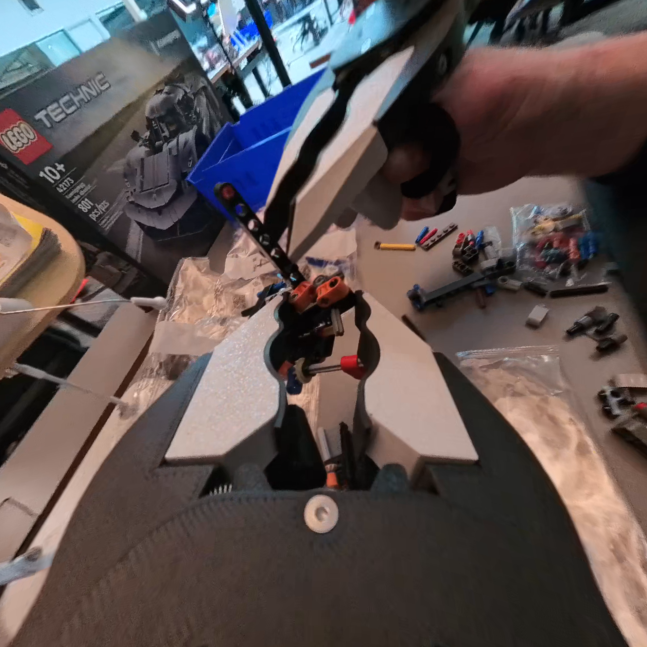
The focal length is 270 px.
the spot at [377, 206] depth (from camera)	147 millimeters
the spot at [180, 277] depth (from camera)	367 millimeters
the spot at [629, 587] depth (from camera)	112 millimeters
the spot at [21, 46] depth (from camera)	4265 millimeters
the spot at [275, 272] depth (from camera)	336 millimeters
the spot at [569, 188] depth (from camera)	254 millimeters
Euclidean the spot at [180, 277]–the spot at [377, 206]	312 millimeters
